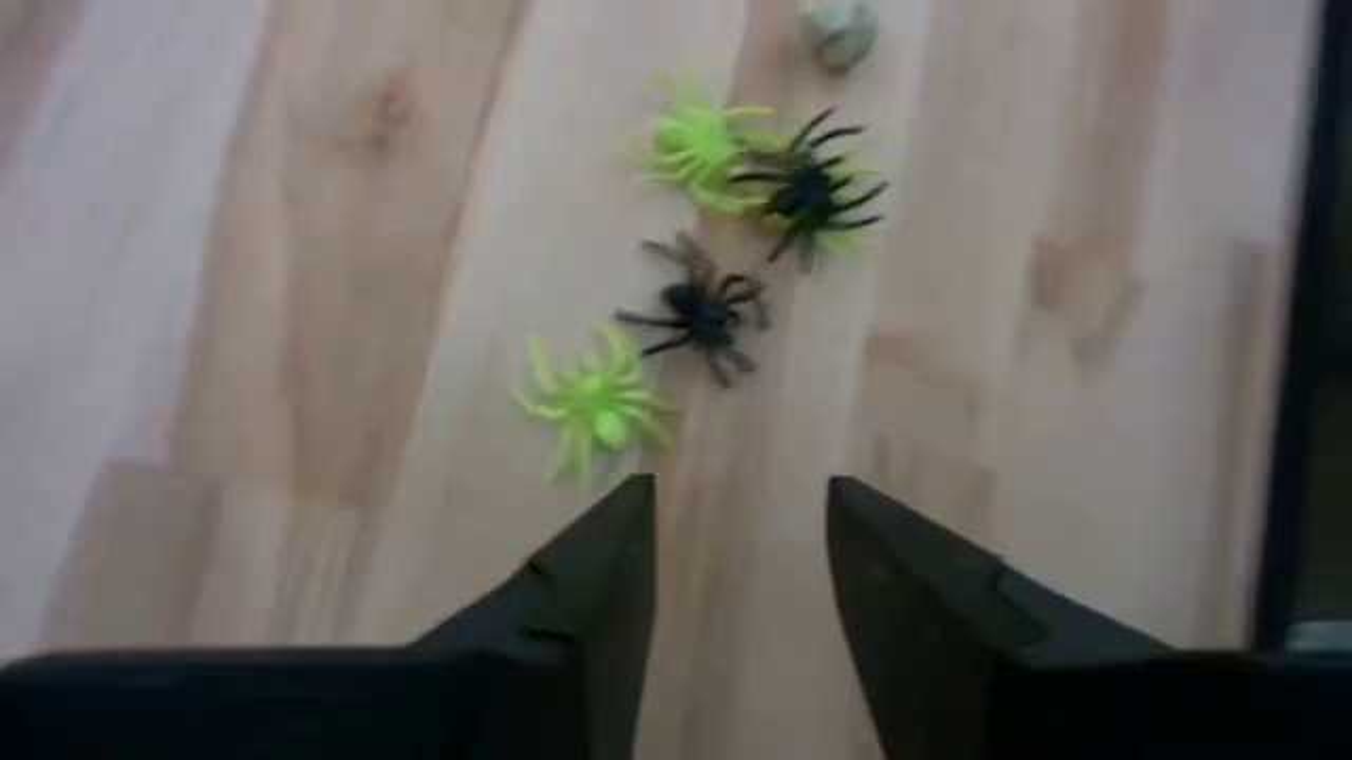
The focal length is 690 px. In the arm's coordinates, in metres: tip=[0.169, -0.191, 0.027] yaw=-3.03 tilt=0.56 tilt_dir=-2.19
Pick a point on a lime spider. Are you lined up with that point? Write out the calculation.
Lime spider: pixel (596, 406)
Spot straight below the gripper: (672, 488)
Offset right in the image ≈ -0.015 m
Offset up in the image ≈ 0.017 m
Image right, in the arm's axes = (cos(yaw), sin(yaw)) = (cos(-3.03), sin(-3.03)) = (-0.994, -0.111)
Image up, in the arm's axes = (-sin(yaw), cos(yaw)) = (0.111, -0.994)
Move = offset right · image right + offset up · image up = -0.015 · (-0.994, -0.111) + 0.017 · (0.111, -0.994) = (0.017, -0.015) m
Goal = tip + move = (0.169, -0.191) + (0.017, -0.015) = (0.186, -0.206) m
Length of the move = √(0.017² + (-0.015)²) = 0.023 m
Lined up (within 0.02 m)? 0.023 ≥ 0.02, so no
